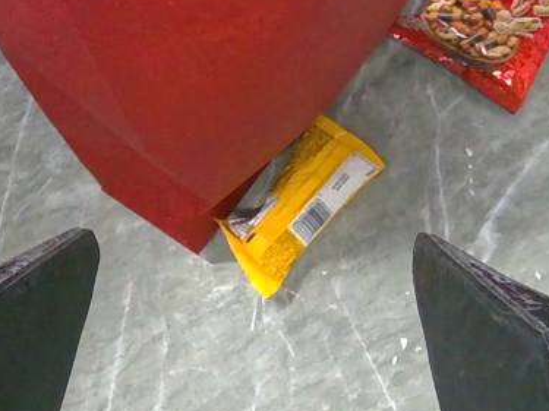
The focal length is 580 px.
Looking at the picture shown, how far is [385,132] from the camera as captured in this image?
43.4 cm

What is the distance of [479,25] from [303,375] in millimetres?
277

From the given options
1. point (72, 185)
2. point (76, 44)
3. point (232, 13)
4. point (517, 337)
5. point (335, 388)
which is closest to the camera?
point (517, 337)

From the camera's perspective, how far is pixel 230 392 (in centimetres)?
40.6

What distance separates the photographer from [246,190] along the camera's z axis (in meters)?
0.409

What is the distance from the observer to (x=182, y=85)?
0.245 meters

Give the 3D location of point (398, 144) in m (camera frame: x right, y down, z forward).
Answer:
(0.093, -0.046, 0.429)

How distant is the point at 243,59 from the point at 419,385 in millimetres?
256

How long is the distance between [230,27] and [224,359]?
0.265m

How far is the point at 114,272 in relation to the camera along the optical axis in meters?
0.447

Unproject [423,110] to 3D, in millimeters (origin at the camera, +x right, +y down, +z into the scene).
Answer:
(113, -73, 432)

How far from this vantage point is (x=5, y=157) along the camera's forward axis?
49.6 cm

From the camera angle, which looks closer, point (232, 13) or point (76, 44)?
point (232, 13)

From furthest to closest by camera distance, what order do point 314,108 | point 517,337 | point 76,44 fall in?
1. point 314,108
2. point 76,44
3. point 517,337

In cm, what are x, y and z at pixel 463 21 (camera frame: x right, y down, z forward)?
(13.6, -13.3, 40.6)

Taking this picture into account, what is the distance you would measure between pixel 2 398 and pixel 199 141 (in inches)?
7.74

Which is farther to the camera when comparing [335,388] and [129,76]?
[335,388]

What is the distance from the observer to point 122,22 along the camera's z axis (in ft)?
0.702

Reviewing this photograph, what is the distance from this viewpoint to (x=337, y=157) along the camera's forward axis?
41.8 centimetres

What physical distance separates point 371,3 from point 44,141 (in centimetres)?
34.7

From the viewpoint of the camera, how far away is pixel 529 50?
16.10 inches

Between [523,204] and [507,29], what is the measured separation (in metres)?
0.126

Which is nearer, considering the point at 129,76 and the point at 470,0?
the point at 129,76
